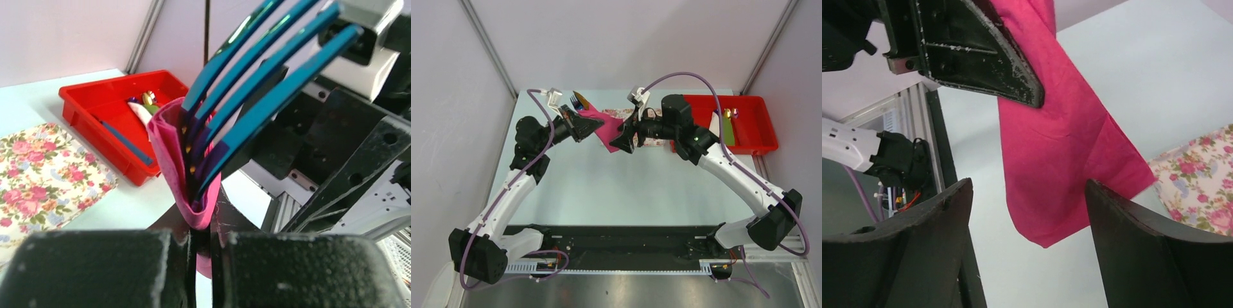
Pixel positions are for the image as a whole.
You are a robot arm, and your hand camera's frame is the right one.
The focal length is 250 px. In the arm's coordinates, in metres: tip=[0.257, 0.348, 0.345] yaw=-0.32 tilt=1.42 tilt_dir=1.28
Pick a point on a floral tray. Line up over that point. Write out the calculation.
Floral tray: at (1201, 173)
Going straight down, the gripper lands at: (1032, 190)
Offset right in the image ≈ 0.236 m
Offset up in the image ≈ 0.129 m
Image right, in the arm's axes = (cos(yaw), sin(yaw)) = (cos(-0.32), sin(-0.32)) = (0.949, -0.315)
Image up, in the arm's axes = (-sin(yaw), cos(yaw)) = (0.315, 0.949)
Move = offset right × image right + offset up × image up = 0.236 × (0.949, -0.315) + 0.129 × (0.315, 0.949) = (0.265, 0.048) m
Target = tip + move = (0.257, 0.348) + (0.265, 0.048) = (0.522, 0.396) m
Distance to move = √(0.265² + 0.048²) = 0.269 m
Lined up already (within 0.02 m)? 0.269 ≥ 0.02, so no
